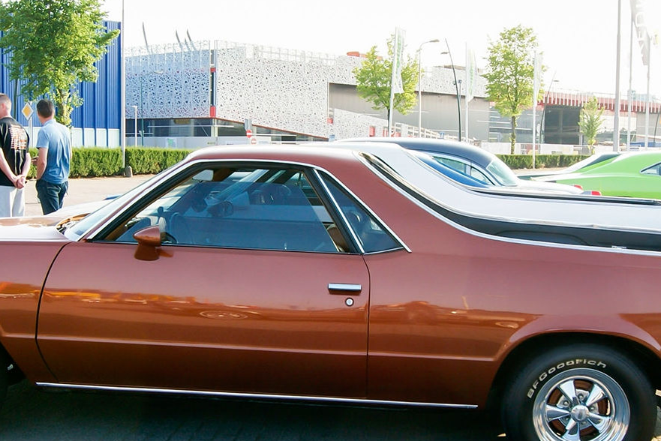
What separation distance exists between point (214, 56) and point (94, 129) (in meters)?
19.1

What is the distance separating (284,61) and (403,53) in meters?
15.7

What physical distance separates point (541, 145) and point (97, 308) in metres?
67.6

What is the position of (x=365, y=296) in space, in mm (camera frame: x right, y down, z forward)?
(160, 347, 3849)

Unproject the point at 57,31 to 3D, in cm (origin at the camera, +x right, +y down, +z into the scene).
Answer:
(-1024, -710, 3100)

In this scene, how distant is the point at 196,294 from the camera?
13.0 feet

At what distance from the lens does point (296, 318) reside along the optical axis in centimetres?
388

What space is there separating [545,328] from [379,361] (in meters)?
0.76

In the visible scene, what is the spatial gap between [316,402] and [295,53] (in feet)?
221

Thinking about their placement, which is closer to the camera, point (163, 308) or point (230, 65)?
point (163, 308)

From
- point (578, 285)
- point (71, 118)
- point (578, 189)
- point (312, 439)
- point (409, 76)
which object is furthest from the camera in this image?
point (409, 76)

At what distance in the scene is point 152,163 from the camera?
116ft

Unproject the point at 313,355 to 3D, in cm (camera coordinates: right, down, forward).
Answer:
(-8, 62, 390)

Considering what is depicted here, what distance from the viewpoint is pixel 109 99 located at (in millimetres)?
47338

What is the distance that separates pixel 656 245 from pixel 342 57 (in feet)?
229

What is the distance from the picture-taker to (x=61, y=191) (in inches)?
364

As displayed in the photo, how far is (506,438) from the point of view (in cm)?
450

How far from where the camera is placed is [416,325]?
3822mm

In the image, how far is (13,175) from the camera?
8764 mm

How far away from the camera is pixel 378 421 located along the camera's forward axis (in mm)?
4827

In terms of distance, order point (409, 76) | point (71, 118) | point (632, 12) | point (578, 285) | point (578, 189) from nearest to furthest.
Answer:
point (578, 285) < point (578, 189) < point (632, 12) < point (71, 118) < point (409, 76)

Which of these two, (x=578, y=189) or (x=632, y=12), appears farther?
(x=632, y=12)

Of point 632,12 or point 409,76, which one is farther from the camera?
point 409,76
